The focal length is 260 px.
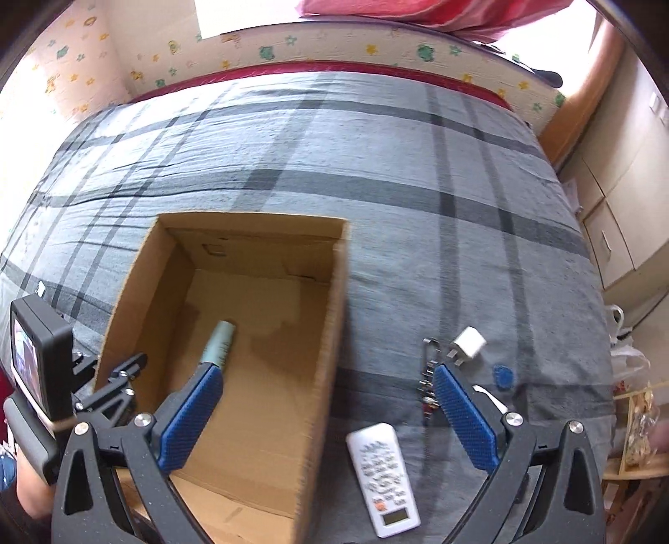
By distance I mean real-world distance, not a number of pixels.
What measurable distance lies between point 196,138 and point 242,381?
1.885 feet

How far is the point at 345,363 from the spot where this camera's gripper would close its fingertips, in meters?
0.151

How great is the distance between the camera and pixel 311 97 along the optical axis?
0.523 metres

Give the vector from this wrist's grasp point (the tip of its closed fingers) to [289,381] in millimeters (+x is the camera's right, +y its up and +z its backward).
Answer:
(-44, -61, -135)

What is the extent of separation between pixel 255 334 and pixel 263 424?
0.105 meters

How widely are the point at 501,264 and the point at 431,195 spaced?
0.515 ft

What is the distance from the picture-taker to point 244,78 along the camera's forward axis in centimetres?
62.1

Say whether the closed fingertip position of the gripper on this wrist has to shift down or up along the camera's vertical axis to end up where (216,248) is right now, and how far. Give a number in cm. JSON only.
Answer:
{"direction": "up", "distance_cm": 8.4}

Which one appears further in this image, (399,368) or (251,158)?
(251,158)

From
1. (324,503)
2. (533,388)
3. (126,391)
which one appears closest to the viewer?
(126,391)

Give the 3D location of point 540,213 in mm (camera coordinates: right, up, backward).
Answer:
(414, 151, -363)

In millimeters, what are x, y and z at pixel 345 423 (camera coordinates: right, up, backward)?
(17, -139, -244)

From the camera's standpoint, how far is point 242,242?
255 millimetres

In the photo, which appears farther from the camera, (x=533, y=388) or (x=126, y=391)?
(x=533, y=388)

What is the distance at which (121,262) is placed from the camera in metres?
0.347

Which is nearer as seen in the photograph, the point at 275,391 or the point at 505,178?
the point at 275,391

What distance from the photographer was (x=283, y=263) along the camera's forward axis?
11.19 inches

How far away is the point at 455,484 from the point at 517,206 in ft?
1.520

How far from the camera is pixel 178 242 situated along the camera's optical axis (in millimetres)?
269

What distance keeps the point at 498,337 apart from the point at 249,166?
1.590 feet

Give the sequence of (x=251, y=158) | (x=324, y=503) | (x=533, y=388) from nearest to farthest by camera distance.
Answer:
(x=324, y=503)
(x=533, y=388)
(x=251, y=158)

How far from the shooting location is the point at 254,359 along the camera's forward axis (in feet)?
0.903

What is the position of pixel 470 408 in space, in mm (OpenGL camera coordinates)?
(49, -41, -74)

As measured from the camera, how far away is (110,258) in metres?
0.351

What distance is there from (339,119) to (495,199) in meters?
0.366

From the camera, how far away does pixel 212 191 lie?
0.397m

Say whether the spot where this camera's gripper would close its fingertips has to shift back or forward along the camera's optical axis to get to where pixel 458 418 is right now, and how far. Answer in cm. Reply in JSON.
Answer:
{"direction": "back", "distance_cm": 4.8}
